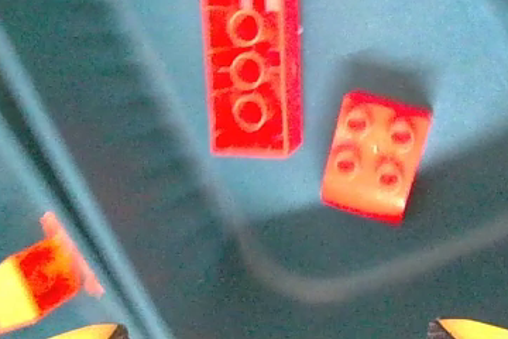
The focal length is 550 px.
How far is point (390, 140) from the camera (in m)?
0.20
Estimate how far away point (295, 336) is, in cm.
21.3
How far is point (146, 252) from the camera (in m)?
0.20
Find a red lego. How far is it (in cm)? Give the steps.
Position in the image: (251, 31)
Edge pixels: (207, 72), (300, 67)
Size in pixels = √((300 − 207)² + (72 − 67)²) = 93 px
Actual size ≈ 3.6 cm
Distance = focal length × actual size / size in pixels = 550 × 3.6 / 93 = 21.3 cm
